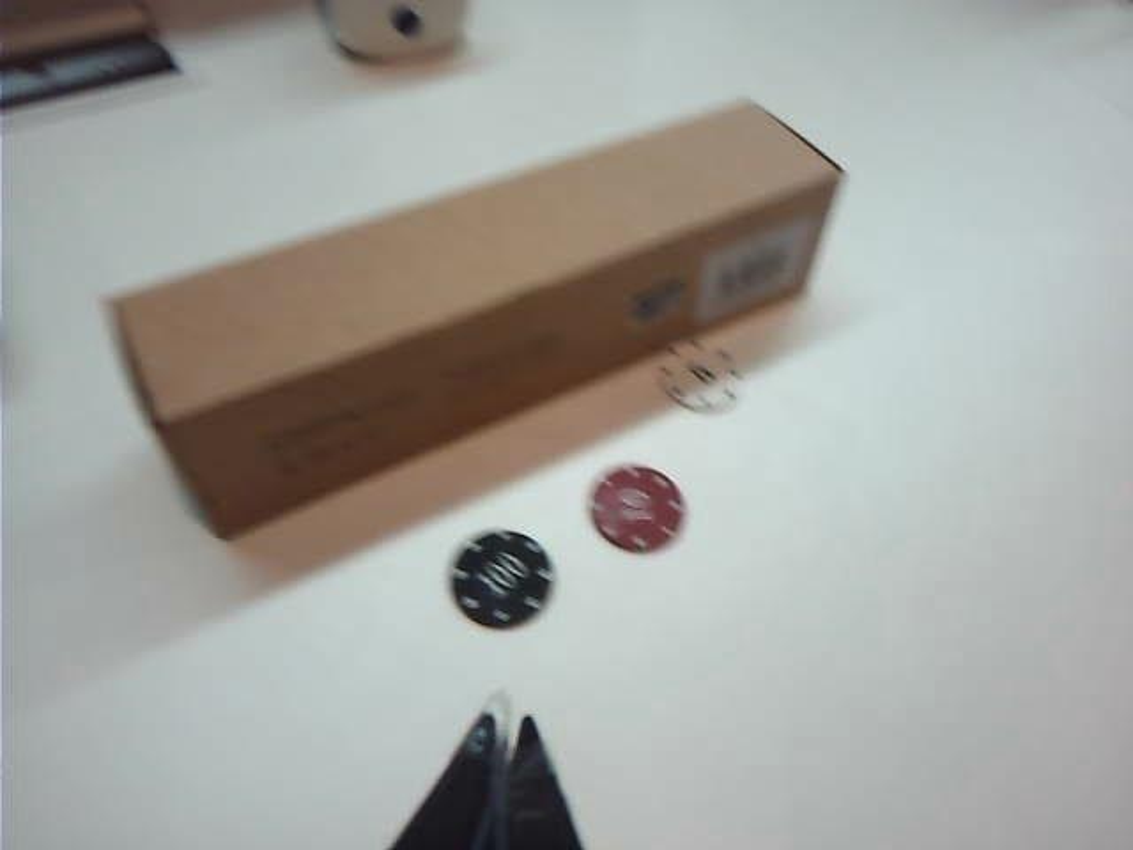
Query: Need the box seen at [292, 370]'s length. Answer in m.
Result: 0.284 metres.
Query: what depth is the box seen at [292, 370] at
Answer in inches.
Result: 10.4 inches.
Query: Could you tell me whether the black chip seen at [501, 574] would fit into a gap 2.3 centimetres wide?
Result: No.
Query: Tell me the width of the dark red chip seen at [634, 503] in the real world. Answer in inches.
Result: 1.4 inches.
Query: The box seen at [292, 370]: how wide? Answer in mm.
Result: 88 millimetres.
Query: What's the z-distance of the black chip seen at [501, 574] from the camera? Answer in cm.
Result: 29.8 centimetres.
